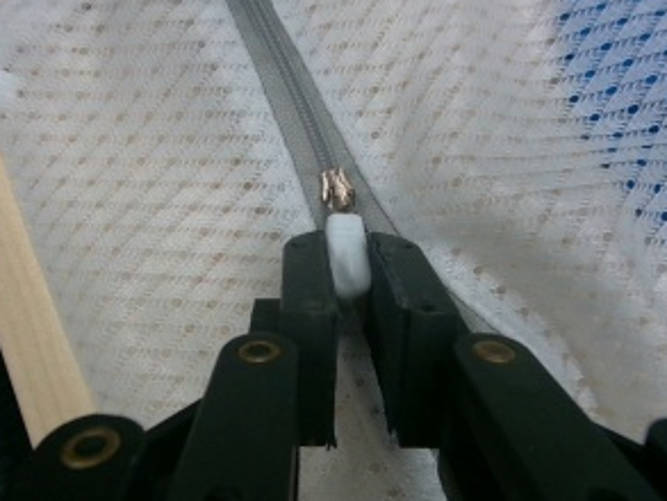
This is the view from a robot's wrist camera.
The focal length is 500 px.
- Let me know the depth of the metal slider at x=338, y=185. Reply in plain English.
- The z-distance from the camera to the metal slider at x=338, y=185 is 12.2 centimetres.
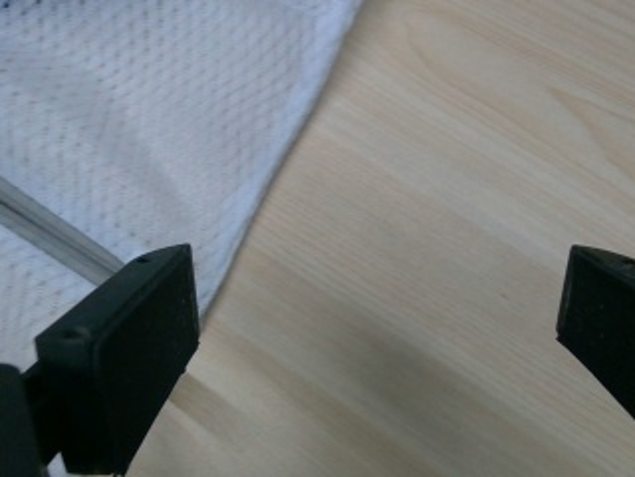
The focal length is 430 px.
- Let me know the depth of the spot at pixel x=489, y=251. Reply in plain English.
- The z-distance from the camera to the spot at pixel x=489, y=251 is 15.8 centimetres.
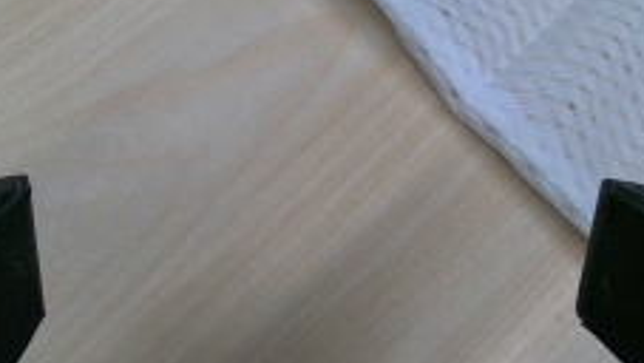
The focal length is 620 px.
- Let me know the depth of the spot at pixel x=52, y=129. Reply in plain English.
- The z-distance from the camera to the spot at pixel x=52, y=129 is 14.6 centimetres.
